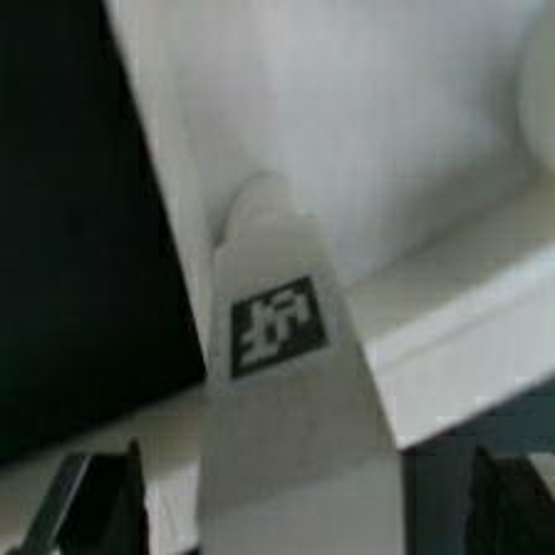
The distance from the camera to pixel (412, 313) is 14.1 cm.
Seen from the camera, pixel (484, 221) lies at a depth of 15.9 cm.
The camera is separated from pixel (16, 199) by 13.9 cm.
